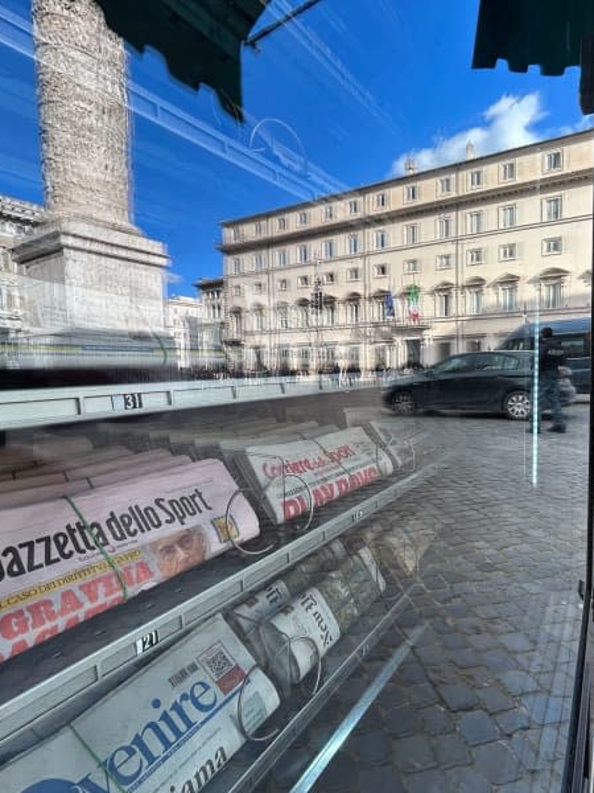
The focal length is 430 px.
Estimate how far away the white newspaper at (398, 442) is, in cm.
227.0
